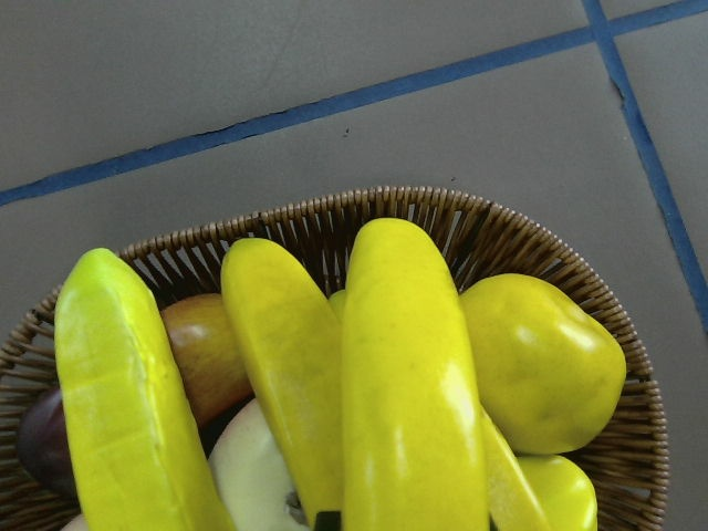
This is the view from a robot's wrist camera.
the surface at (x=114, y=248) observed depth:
10.9 inches
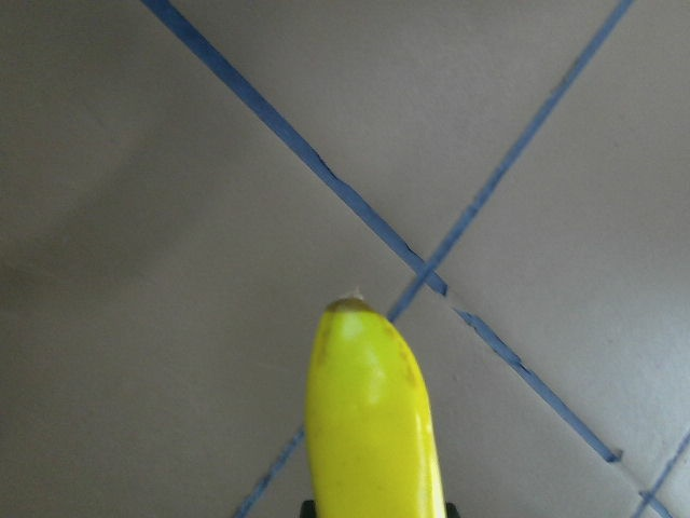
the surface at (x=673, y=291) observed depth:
18.6 inches
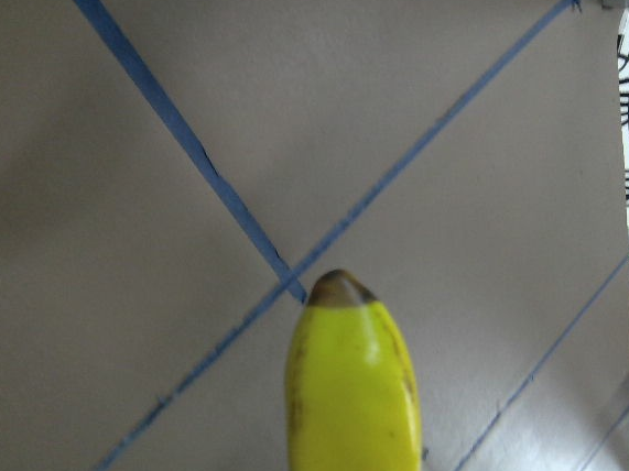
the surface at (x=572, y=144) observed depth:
20.2 inches
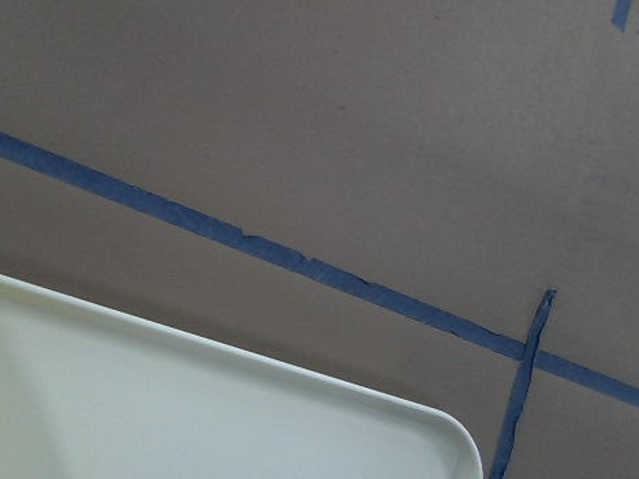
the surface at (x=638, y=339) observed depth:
14.3 inches
